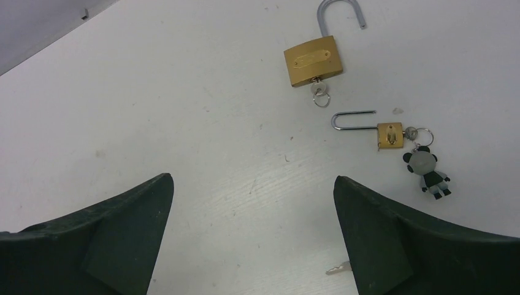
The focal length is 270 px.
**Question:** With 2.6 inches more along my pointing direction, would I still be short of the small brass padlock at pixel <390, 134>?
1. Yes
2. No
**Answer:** 1.

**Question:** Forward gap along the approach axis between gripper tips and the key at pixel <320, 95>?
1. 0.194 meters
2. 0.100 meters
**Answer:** 1.

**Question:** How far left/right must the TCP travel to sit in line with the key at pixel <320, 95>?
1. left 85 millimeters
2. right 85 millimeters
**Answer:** 2.

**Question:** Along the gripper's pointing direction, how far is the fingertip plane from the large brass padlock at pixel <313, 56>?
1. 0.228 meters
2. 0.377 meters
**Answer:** 1.

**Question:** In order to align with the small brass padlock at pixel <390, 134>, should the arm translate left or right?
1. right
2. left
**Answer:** 1.

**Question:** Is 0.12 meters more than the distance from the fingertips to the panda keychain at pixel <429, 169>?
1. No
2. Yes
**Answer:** 1.

